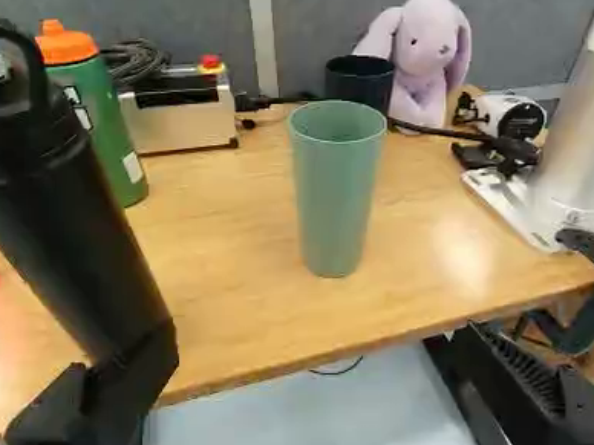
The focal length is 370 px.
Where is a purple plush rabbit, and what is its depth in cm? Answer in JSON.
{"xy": [430, 48], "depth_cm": 57.6}
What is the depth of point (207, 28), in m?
0.665
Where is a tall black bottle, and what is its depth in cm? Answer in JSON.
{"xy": [65, 216], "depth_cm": 19.5}
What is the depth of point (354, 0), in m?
0.708
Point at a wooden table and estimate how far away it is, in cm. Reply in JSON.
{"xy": [222, 308], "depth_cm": 37.2}
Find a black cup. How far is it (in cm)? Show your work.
Pixel: (360, 83)
Endpoints: (325, 77), (391, 88)
Span in pixels = √((391 - 325)² + (88 - 77)²) = 67 px
Real span ≈ 7.9 cm
Distance = focal length × real span / span in pixels = 370 × 7.9 / 67 = 43.6 cm
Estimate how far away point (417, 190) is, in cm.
53.6
